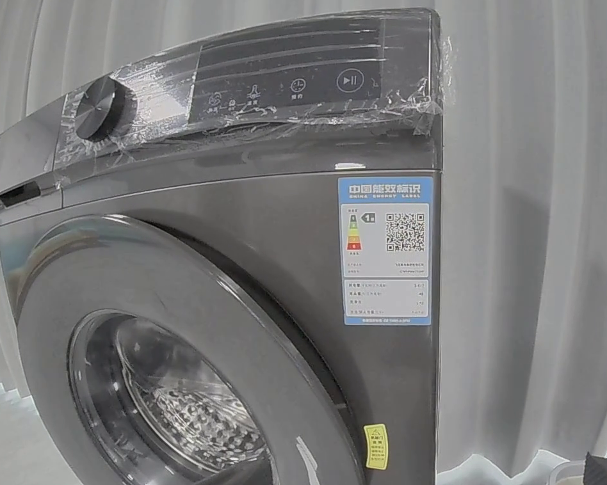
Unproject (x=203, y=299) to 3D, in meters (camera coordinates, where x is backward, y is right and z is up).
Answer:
(-0.261, -0.078, -0.042)

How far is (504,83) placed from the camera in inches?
22.48

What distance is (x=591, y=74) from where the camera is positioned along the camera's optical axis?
48.8cm

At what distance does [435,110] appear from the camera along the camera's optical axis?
0.205m

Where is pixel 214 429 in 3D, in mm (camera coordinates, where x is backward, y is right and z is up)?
(-458, -146, -264)

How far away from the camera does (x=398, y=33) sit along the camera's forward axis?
0.707 ft

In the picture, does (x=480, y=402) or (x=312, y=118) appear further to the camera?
(x=480, y=402)

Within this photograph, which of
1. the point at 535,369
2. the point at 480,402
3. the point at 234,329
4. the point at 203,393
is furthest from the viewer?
the point at 480,402

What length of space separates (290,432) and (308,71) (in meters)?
0.276

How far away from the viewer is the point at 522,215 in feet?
1.846

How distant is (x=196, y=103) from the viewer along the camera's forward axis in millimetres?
269

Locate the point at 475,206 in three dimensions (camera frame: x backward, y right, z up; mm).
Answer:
(-600, 330, 81)

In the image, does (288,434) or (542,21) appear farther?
(542,21)

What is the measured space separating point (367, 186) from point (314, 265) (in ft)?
0.232

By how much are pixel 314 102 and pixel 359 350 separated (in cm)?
18.7

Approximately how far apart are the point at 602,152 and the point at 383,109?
0.614 metres

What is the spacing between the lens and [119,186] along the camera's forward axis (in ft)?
1.026

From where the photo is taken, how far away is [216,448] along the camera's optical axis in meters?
0.460

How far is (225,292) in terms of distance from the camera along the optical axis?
24.6 cm

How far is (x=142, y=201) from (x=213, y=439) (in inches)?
14.13

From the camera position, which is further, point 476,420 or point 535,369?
point 476,420

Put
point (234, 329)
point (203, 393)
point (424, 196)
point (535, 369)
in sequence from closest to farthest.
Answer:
point (424, 196) → point (234, 329) → point (203, 393) → point (535, 369)

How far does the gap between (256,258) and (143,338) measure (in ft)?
0.884
